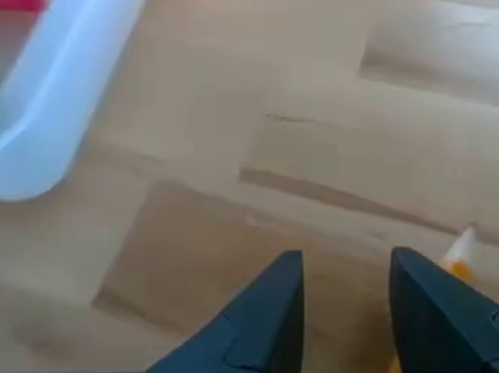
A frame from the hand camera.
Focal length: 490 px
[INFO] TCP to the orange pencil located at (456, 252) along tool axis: 1.0 cm
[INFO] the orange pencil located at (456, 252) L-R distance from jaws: 2.9 cm to the right
